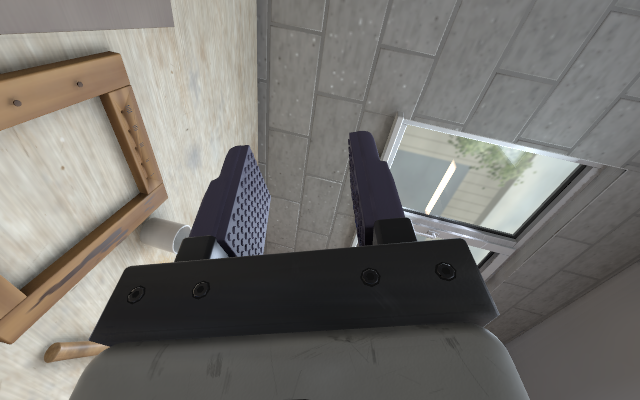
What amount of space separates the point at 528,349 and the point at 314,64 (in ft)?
7.843

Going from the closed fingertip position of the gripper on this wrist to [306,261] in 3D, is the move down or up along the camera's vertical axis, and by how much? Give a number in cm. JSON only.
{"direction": "down", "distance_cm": 3.2}

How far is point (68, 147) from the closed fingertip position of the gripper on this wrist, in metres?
0.530

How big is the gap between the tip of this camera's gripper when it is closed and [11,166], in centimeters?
50.3

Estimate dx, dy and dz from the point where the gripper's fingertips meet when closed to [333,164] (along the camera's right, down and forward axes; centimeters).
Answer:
(8.0, -17.4, 123.2)

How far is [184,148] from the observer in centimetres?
74.5

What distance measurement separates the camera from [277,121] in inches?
50.27

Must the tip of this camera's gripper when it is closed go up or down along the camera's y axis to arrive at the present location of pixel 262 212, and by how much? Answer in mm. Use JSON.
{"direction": "down", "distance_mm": 22}

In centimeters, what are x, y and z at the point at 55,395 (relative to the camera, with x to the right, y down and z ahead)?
(-55.3, 40.9, 53.2)

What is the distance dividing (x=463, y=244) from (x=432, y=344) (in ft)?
0.086

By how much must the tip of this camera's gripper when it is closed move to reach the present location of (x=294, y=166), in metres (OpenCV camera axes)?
(-0.135, -0.171, 1.293)

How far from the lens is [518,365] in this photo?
1.896 metres

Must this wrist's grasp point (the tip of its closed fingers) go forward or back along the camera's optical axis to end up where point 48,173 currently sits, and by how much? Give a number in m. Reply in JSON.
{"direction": "forward", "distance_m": 0.288}

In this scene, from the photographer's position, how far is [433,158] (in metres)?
3.065

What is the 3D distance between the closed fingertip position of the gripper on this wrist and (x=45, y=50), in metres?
0.509

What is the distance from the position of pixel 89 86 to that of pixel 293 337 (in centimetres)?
57.0

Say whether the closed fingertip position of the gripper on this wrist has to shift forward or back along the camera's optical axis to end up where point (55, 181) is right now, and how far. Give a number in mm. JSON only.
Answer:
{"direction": "forward", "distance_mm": 301}

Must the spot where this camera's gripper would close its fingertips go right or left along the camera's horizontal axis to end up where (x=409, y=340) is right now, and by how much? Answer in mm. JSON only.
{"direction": "right", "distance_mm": 26}

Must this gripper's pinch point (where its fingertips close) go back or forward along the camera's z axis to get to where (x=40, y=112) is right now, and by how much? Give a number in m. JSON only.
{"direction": "forward", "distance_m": 0.236}

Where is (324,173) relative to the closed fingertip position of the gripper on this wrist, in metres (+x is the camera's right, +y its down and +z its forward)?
(0.033, -0.131, 1.279)
